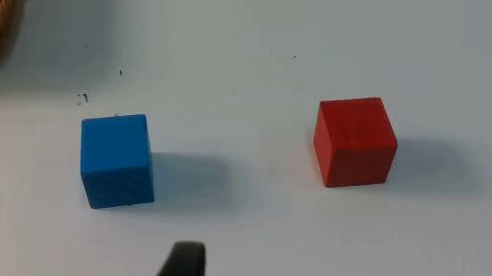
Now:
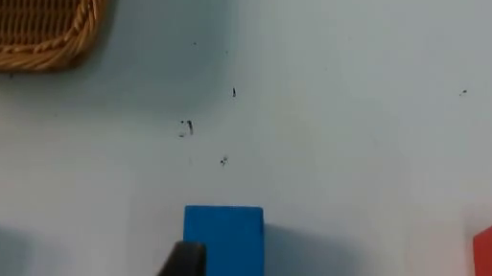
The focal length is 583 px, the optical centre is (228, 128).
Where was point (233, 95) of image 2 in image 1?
[120, 74]
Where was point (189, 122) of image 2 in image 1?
[84, 94]
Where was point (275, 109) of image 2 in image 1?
[155, 79]
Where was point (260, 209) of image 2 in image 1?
[143, 115]
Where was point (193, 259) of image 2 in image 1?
on the gripper
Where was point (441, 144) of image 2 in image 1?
[284, 89]
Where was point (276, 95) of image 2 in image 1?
[155, 70]
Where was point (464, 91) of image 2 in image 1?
[296, 56]
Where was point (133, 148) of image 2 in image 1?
[37, 114]
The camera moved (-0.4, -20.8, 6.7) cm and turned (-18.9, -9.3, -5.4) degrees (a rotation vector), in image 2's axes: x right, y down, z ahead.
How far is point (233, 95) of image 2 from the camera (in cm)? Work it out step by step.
Same point in image 1: (120, 74)
Lens distortion: small
Corrected for the turn = (120, 74) rotated by (18.9, 9.3, 5.4) degrees = (227, -138)
Disparity in y = -138 - 95 = -233 px
Pixels from centre = -138 - 128 = -266 px
Depth = (focal length * move down - pixels from centre * move ahead) / disparity = (583 * (-20.8) - (-266) * 6.7) / (-233) = (-12126.4 - (-1782.2)) / (-233) = -10344.2 / (-233) = 44.4 cm
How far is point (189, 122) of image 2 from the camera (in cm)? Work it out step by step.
Same point in image 1: (84, 94)
Lens distortion: small
Corrected for the turn = (84, 94) rotated by (18.9, 9.3, 5.4) degrees = (188, -117)
Disparity in y = -117 - 122 = -239 px
Pixels from centre = -117 - 128 = -245 px
Depth = (focal length * move down - pixels from centre * move ahead) / disparity = (583 * (-20.8) - (-245) * 6.7) / (-239) = (-12126.4 - (-1641.5)) / (-239) = -10484.9 / (-239) = 43.9 cm
